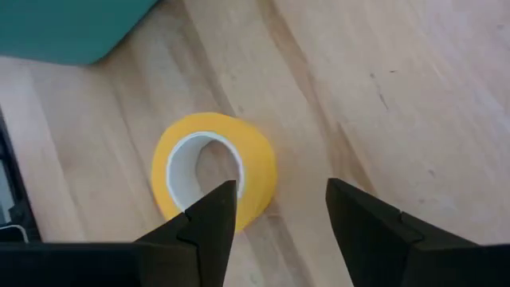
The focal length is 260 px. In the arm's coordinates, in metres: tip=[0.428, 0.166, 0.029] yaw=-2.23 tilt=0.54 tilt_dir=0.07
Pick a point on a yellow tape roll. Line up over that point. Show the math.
Yellow tape roll: at (216, 171)
Spot straight below the gripper: (295, 182)
Error right in the image ≈ -0.045 m
Error up in the image ≈ 0.006 m
Image right, in the arm's axes = (cos(yaw), sin(yaw)) = (cos(-2.23), sin(-2.23)) = (-0.612, -0.790)
Image up, in the arm's axes = (-sin(yaw), cos(yaw)) = (0.790, -0.612)
Move = error right × image right + error up × image up = -0.045 × (-0.612, -0.790) + 0.006 × (0.790, -0.612) = (0.032, 0.032) m
Goal = tip + move = (0.428, 0.166) + (0.032, 0.032) = (0.460, 0.198) m
Length of the move = √(0.032² + 0.032²) = 0.045 m
Lined up before the move (within 0.02 m)? 0.045 ≥ 0.02, so no
